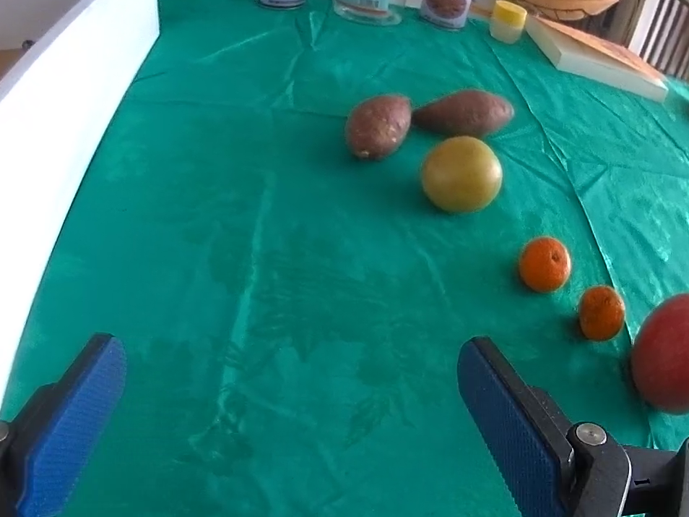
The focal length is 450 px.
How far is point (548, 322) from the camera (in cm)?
22.0
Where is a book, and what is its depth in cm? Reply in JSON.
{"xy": [577, 52], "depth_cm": 46.4}
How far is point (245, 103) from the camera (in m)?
0.351
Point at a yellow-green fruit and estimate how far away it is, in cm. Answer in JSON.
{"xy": [461, 173], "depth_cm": 25.4}
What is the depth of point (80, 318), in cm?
20.9
